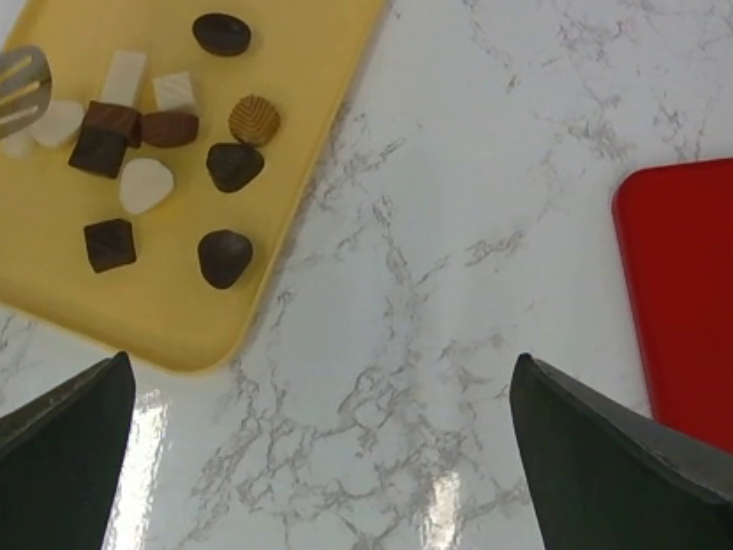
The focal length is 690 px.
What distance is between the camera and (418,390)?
1.286 ft

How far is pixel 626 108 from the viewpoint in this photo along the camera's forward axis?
1.416 feet

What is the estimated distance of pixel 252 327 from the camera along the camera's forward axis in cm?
40.1

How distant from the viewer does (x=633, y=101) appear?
0.43 metres

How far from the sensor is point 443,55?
44.1 centimetres

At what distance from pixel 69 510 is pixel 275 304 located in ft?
0.96

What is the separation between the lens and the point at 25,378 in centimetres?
39.4

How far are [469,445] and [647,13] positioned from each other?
0.966ft

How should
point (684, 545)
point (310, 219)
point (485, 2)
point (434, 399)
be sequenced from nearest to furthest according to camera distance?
point (684, 545), point (434, 399), point (310, 219), point (485, 2)

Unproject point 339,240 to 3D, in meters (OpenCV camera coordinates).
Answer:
(-0.017, -0.020, 0.412)

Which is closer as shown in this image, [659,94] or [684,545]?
[684,545]

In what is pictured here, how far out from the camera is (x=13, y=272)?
406mm

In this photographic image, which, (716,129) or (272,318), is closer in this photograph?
(272,318)

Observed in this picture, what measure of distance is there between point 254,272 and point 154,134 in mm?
104

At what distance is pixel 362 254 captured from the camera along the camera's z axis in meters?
0.41

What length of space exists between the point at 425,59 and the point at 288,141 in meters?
0.10

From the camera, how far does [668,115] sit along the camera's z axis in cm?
43.1

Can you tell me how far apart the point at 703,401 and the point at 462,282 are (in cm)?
14.5

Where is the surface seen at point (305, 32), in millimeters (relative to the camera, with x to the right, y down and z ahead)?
(-40, -156, 442)

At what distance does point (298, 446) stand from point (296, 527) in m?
0.04

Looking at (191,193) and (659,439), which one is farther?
(191,193)

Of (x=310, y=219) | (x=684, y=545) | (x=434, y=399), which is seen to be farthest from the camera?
(x=310, y=219)

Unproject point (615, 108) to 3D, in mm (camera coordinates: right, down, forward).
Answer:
(153, -102, 432)
